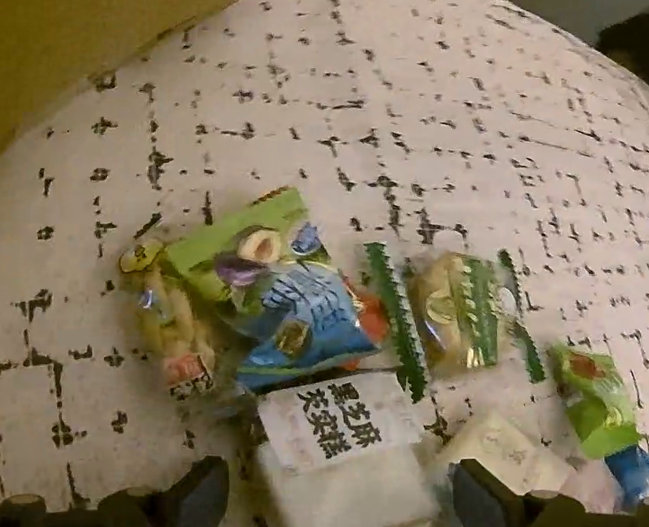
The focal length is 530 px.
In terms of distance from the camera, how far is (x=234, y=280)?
0.148 m

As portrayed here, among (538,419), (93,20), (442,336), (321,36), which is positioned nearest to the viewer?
(93,20)

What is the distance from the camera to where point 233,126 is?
0.657 feet

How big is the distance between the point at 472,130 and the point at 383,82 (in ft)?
0.181

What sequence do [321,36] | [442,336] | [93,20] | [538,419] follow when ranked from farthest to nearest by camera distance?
[321,36] → [538,419] → [442,336] → [93,20]

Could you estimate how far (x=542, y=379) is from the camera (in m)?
0.207

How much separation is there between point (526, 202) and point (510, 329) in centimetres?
9.5

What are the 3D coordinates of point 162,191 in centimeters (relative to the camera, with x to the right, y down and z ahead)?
(-5.6, -2.6, 17.4)

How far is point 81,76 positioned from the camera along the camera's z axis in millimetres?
154

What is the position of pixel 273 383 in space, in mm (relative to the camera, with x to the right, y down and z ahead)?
(-15, 34, 147)

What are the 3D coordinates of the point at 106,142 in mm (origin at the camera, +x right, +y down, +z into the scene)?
(-77, -45, 172)

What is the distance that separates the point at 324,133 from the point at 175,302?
110 mm

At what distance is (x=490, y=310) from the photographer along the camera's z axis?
0.200 m

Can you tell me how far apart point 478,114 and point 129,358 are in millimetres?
227

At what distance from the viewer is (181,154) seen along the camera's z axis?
18.4 centimetres

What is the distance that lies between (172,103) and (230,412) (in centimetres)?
11.9

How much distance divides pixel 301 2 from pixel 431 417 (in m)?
0.211

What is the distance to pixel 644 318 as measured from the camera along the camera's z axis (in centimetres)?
28.8

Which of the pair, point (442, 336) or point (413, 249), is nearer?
point (442, 336)

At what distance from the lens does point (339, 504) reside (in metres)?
0.125

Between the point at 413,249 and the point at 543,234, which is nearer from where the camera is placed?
the point at 413,249

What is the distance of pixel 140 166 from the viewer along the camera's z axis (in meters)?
0.175

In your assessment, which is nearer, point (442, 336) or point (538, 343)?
point (442, 336)
